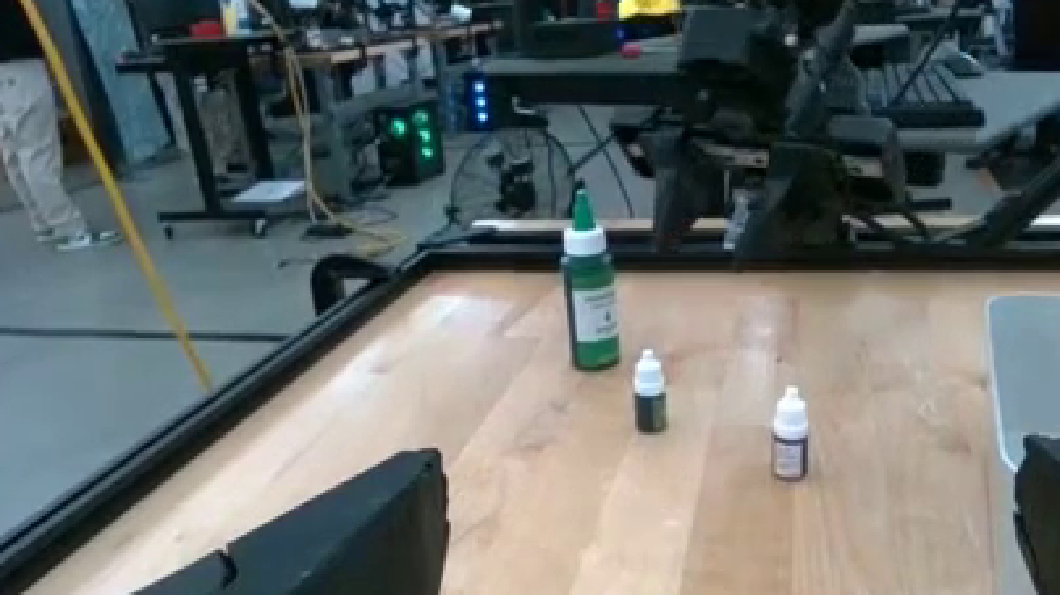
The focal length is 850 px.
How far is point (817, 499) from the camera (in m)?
0.42
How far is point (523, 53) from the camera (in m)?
1.30
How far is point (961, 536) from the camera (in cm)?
38.9
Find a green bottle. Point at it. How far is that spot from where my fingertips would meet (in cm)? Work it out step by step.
Where the fingertips would meet: at (726, 463), depth ~ 11.0 cm
Green bottle: at (591, 279), depth ~ 55.4 cm
Forward = object depth - fingertip depth = 55.4 - 11.0 = 44.4 cm
Right of the fingertips ~ -4.6 cm
Down from the fingertips ~ -4.2 cm
Total distance = sqrt(forward**2 + right**2 + down**2) = sqrt(44.4**2 + (-4.6)**2 + (-4.2)**2) = 44.8 cm
